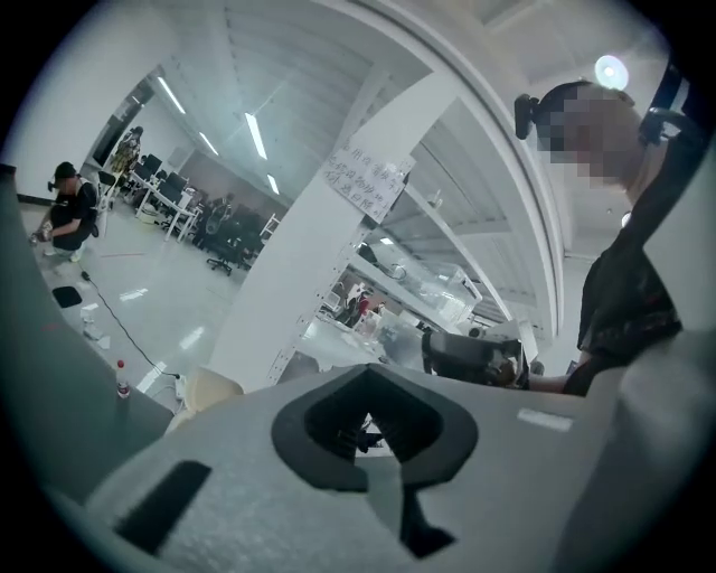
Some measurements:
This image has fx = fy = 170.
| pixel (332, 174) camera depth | 19.9 in |
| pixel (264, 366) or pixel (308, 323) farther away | pixel (308, 323) |
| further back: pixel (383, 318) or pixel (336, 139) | pixel (336, 139) |
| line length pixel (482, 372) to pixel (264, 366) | 25.5 in |
